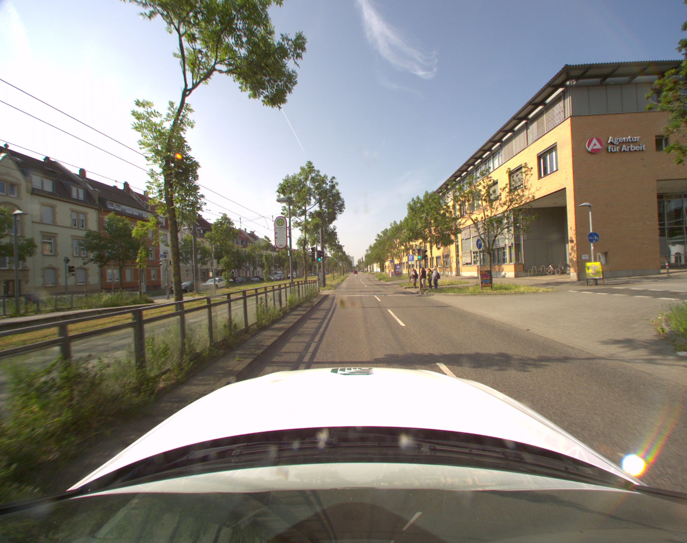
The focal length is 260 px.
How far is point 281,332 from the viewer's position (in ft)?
20.1

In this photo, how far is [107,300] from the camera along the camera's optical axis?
1463cm

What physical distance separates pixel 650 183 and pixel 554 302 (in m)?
16.6

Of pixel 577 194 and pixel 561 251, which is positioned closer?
pixel 577 194

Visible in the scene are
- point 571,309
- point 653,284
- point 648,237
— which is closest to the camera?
point 571,309

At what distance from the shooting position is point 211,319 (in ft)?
14.1

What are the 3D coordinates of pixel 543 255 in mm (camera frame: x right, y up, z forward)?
(18375, 1349, 24187)

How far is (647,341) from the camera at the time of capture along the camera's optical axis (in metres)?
4.90

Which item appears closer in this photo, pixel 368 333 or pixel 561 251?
pixel 368 333

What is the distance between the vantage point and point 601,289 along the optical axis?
1210cm

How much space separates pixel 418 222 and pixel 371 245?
172 ft

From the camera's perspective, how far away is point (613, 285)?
13.3m

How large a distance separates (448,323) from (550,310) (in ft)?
12.5

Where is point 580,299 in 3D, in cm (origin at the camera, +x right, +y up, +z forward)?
(878, -111, 970)

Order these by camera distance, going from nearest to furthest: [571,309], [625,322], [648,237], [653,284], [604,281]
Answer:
[625,322] < [571,309] < [653,284] < [604,281] < [648,237]

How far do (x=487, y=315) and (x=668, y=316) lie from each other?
12.7 feet

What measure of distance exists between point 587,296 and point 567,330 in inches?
236

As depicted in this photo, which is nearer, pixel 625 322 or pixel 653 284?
pixel 625 322

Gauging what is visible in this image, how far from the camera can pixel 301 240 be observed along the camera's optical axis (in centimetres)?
1669

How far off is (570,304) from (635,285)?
7493 millimetres

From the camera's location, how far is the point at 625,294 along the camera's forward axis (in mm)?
10059

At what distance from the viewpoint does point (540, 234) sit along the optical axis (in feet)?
79.5

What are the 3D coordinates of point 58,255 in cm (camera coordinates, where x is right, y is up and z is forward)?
(-3439, 167, 3052)
